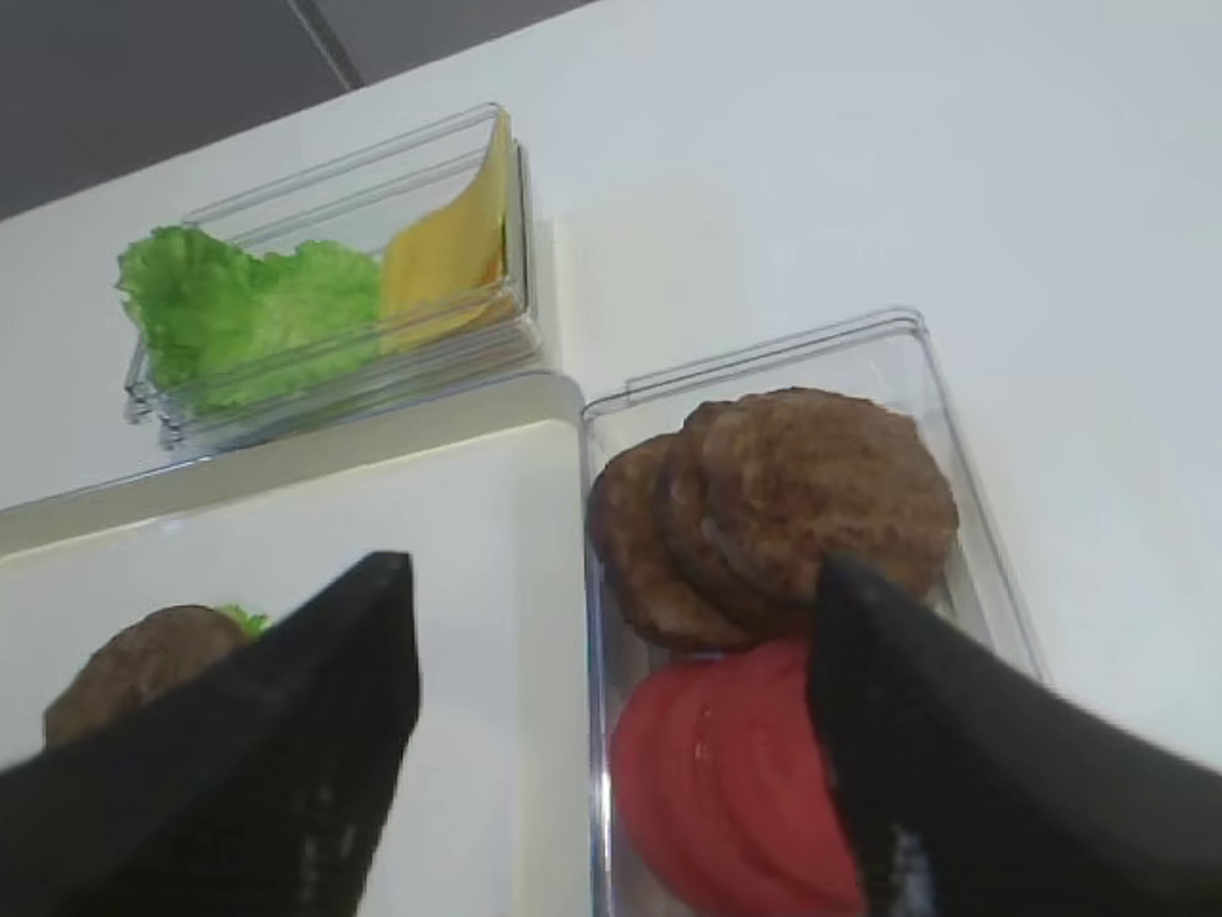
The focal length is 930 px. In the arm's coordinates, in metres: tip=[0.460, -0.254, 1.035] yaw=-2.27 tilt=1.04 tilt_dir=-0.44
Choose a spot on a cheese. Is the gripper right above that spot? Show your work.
Cheese: at (449, 249)
Spot straight below the gripper: (882, 883)
Offset right in the picture ≈ -0.161 m
Offset up in the picture ≈ 0.291 m
Picture right, in the arm's axes = (cos(yaw), sin(yaw)) = (cos(-2.27), sin(-2.27)) = (-0.644, -0.765)
Picture up, in the arm's axes = (-sin(yaw), cos(yaw)) = (0.765, -0.644)
Move = offset right · picture right + offset up · picture up = -0.161 · (-0.644, -0.765) + 0.291 · (0.765, -0.644) = (0.326, -0.064) m
Goal = tip + move = (0.460, -0.254) + (0.326, -0.064) = (0.786, -0.318) m
Length of the move = √(0.326² + (-0.064)²) = 0.332 m
Lined up (within 0.02 m)? 0.332 ≥ 0.02, so no
